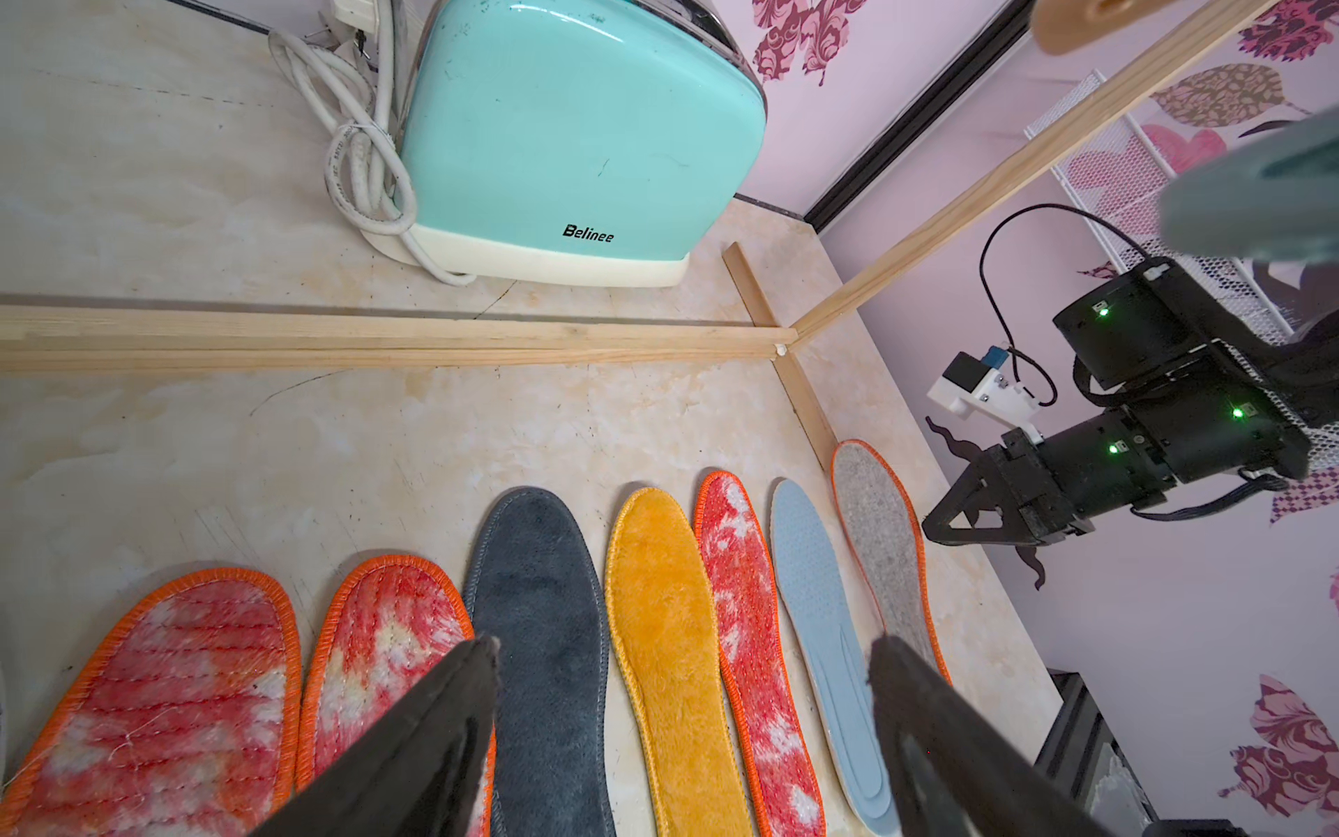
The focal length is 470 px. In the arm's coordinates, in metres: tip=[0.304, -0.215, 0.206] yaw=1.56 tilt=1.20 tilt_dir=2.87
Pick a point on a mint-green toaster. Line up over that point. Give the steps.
Mint-green toaster: pixel (588, 117)
Spot straight below the gripper: (454, 732)
Offset right in the picture ≈ -0.033 m (measured in the arm's xy plane; from this camera angle, the point appears right of the landing spot)
Offset up in the picture ≈ 0.271 m
Picture right, in the arm's axes = (cos(yaw), sin(yaw)) = (cos(1.56), sin(1.56)) = (0.011, 1.000)
Picture up, in the arm's axes = (-sin(yaw), cos(yaw)) = (-1.000, 0.011)
Move = offset right * picture right + offset up * picture up = -0.033 * (0.011, 1.000) + 0.271 * (-1.000, 0.011) = (-0.271, -0.030) m
Target = tip + move = (0.304, -0.215) + (-0.271, -0.030) = (0.033, -0.245) m
Length of the move = sqrt((-0.271)^2 + (-0.030)^2) = 0.273 m
Already lined up (within 0.02 m)? 0.273 >= 0.02, so no
